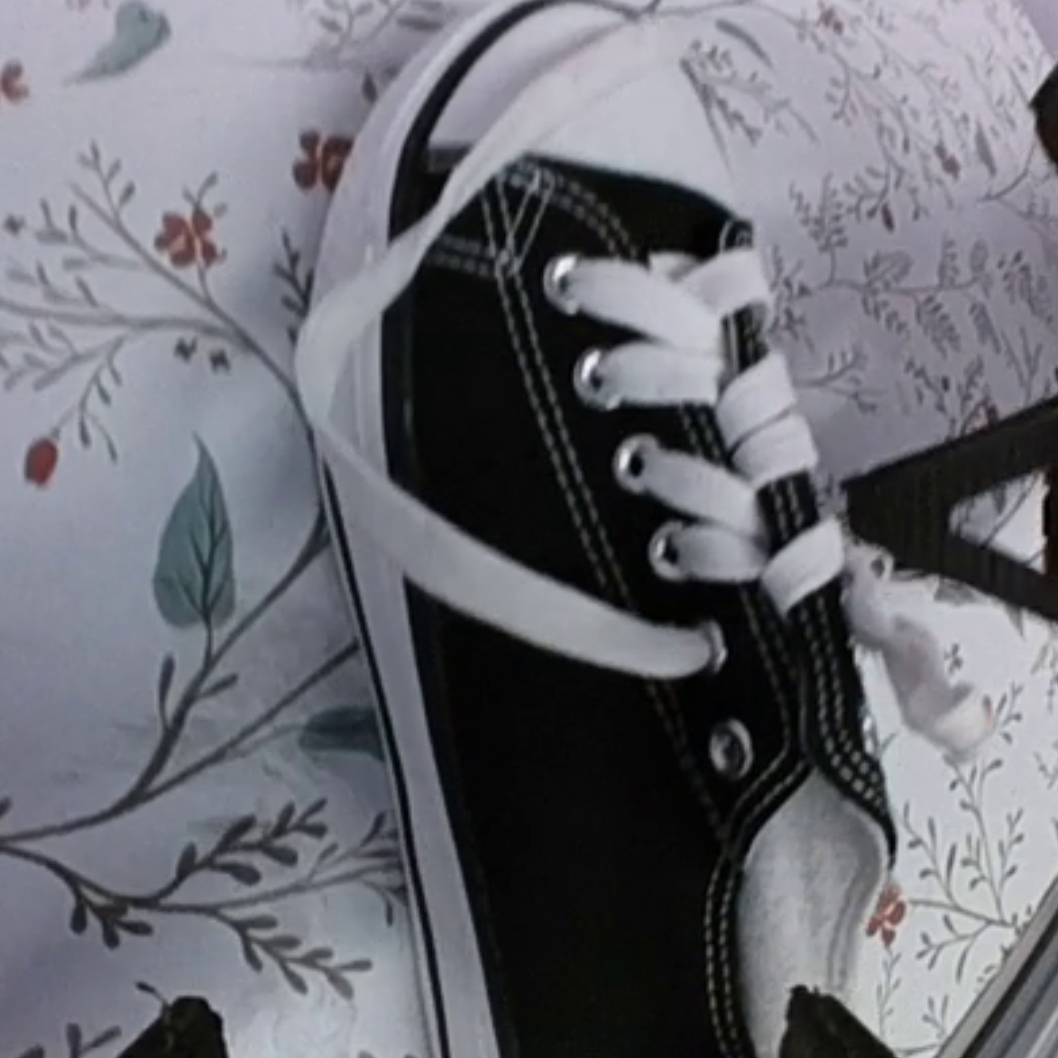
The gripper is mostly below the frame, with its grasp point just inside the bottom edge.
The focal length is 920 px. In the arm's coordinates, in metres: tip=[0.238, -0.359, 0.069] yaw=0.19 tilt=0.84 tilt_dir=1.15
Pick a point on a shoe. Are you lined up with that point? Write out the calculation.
Shoe: pixel (585, 545)
Going straight down, the gripper lands at: (309, 954)
Error right in the picture ≈ 0.032 m
Error up in the picture ≈ 0.068 m
Picture right, in the arm's axes = (cos(yaw), sin(yaw)) = (cos(0.19), sin(0.19)) = (0.982, 0.189)
Picture up, in the arm's axes = (-sin(yaw), cos(yaw)) = (-0.189, 0.982)
Move = error right × picture right + error up × picture up = 0.032 × (0.982, 0.189) + 0.068 × (-0.189, 0.982) = (0.019, 0.073) m
Target = tip + move = (0.238, -0.359) + (0.019, 0.073) = (0.257, -0.286) m
Length of the move = √(0.019² + 0.073²) = 0.075 m
Lined up (within 0.02 m)? 0.075 ≥ 0.02, so no
